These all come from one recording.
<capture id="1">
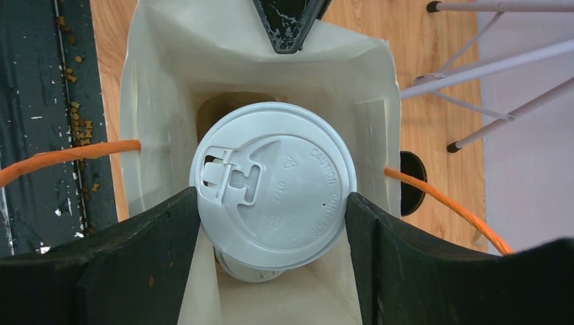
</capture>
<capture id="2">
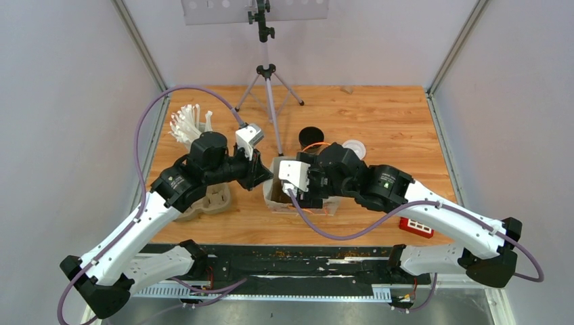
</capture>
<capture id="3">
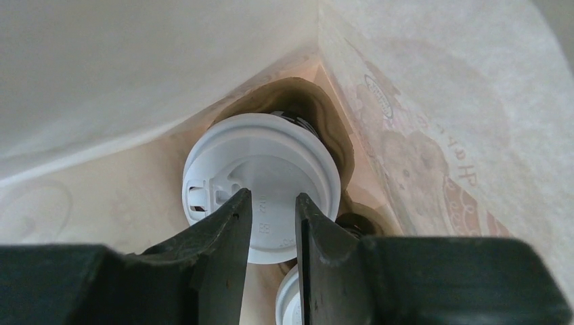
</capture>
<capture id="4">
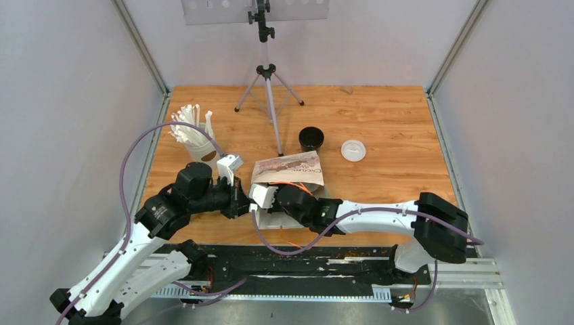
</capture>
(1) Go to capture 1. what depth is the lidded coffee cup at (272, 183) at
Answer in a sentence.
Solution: The depth of the lidded coffee cup at (272, 183) is 5.7 in.
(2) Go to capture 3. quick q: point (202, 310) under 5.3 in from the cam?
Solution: yes
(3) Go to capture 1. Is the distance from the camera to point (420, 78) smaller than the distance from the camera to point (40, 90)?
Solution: no
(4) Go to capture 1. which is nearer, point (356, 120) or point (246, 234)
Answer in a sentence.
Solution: Of the two, point (356, 120) and point (246, 234), the one nearest the camera is point (246, 234).
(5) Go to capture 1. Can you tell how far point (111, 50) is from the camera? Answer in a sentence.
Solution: Relative to the camera, point (111, 50) sits at a depth of 13.2 in.
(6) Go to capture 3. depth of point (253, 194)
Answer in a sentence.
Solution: Along the camera's viewing axis, point (253, 194) is 5.9 in out.
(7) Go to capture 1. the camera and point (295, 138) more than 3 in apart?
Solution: yes
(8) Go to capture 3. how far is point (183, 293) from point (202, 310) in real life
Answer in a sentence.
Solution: The segment joining point (202, 310) and point (183, 293) has a length of 0.5 in.
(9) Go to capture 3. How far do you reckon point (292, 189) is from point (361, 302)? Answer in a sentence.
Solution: The distance of point (292, 189) from point (361, 302) is about 4.5 in.
